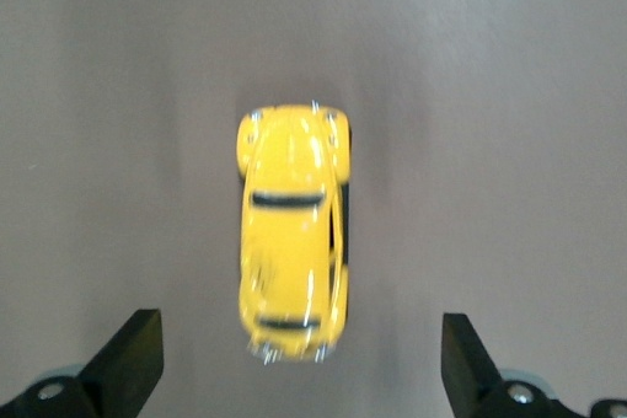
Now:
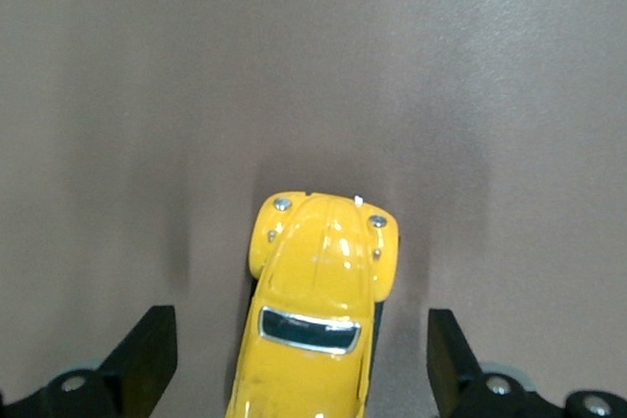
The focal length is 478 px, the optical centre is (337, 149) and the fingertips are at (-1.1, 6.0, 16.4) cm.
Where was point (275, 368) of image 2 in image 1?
[266, 229]
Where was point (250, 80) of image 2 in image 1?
[219, 28]
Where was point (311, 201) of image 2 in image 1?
[278, 110]
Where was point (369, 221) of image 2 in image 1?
[324, 118]
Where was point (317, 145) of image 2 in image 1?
[280, 71]
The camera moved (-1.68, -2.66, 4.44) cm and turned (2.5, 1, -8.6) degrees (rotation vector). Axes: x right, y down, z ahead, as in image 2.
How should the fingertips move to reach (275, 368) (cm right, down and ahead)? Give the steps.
Same point in image 1: (266, 229)
Lens distortion: small
Corrected for the turn = (266, 229) rotated by (-2.5, -1, 8.6) degrees = (244, 238)
Parallax in y = 238 − 368 = -130 px
Pixels from centre = 238 − 149 = 89 px
Depth = (focal length × move down − pixels from centre × move ahead) / parallax = (478 × (-2.66) − 89 × 4.44) / (-130) = (-1271.48 − 395.16) / (-130) = -1666.64 / (-130) = 12.8 cm
Right of the camera = (x − centre x) × depth / focal length = (275 − 337) × 12.8 / 478 = -1.7 cm
Down from the camera = (y − centre y) × depth / focal length = (368 − 149) × 12.8 / 478 = 5.9 cm
From the fingertips = (right, down, depth) − fingertips = (-1.7, 5.9, 12.8) − (-1.1, 6.0, 16.4) = (-0.6, -0.1, -3.6) cm
Between the fingers? maybe
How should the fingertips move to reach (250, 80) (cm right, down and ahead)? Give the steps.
Same point in image 1: (219, 28)
Lens distortion: small
Corrected for the turn = (219, 28) rotated by (-2.5, -1, 8.6) degrees = (229, 33)
Parallax in y = 33 − 80 = -47 px
Pixels from centre = 33 − 149 = -116 px
Depth = (focal length × move down − pixels from centre × move ahead) / parallax = (478 × (-2.66) − (-116) × 4.44) / (-47) = (-1271.48 − (-515.04)) / (-47) = -756.44 / (-47) = 16.1 cm
Right of the camera = (x − centre x) × depth / focal length = (250 − 337) × 16.1 / 478 = -2.9 cm
Down from the camera = (y − centre y) × depth / focal length = (80 − 149) × 16.1 / 478 = -2.3 cm
From the fingertips = (right, down, depth) − fingertips = (-2.9, -2.3, 16.1) − (-1.1, 6.0, 16.4) = (-1.8, -8.3, -0.3) cm
Between the fingers? no
